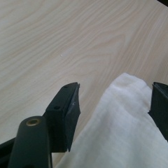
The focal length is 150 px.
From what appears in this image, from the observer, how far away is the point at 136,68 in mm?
205

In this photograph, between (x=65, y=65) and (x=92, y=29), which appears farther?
(x=92, y=29)

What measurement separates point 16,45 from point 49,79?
0.193 feet

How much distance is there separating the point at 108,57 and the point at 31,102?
0.112 meters

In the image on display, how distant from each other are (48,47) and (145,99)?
5.22 inches

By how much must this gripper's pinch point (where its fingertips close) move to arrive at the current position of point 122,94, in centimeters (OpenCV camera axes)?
(2.2, 0.4, 5.9)

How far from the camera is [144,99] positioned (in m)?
0.171

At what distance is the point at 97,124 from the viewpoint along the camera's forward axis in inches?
5.89

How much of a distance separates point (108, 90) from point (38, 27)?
125 mm

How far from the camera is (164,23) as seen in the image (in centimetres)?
28.8

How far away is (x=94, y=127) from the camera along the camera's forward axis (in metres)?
0.148

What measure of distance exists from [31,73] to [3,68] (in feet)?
0.087

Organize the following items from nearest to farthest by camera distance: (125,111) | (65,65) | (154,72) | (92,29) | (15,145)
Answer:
(15,145) → (125,111) → (65,65) → (154,72) → (92,29)

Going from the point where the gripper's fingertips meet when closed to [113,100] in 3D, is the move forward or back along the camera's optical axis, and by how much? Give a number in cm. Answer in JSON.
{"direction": "forward", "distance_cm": 5.5}

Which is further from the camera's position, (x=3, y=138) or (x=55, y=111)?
(x=3, y=138)

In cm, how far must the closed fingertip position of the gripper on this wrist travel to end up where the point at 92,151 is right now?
6.0

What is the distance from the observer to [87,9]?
0.833ft

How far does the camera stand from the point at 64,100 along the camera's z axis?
80 millimetres

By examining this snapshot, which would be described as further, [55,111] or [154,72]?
[154,72]

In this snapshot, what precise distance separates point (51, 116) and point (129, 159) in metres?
0.101

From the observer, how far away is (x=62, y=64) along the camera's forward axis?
7.20 inches

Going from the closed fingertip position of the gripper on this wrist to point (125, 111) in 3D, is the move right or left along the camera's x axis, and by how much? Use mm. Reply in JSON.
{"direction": "right", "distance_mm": 23}

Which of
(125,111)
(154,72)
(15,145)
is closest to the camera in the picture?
(15,145)

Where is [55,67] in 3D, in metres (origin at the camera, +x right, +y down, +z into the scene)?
(-0.032, -0.019, 0.179)

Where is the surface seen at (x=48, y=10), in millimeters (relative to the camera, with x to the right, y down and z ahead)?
(-51, -109, 231)

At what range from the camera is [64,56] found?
18.9 centimetres

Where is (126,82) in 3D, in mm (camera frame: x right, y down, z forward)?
(53, -2, 184)
